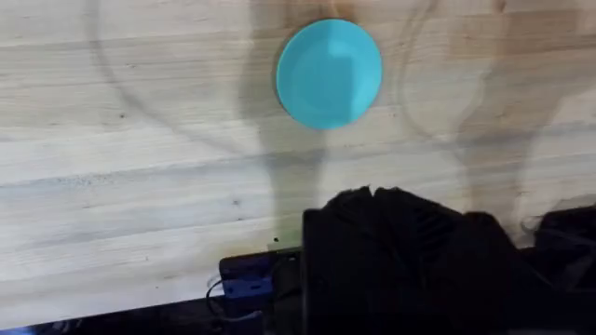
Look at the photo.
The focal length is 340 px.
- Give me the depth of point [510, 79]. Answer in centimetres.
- Point [510, 79] sits about 40.4 centimetres away.
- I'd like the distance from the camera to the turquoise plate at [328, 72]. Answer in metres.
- It's roughly 0.362 metres from the lens.
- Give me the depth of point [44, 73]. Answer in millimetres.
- I'd say 326 millimetres.
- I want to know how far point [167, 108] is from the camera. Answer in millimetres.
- Close to 360 millimetres.
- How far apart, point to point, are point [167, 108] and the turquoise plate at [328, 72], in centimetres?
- Estimated: 17.5 centimetres.
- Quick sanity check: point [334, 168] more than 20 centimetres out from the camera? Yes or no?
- Yes
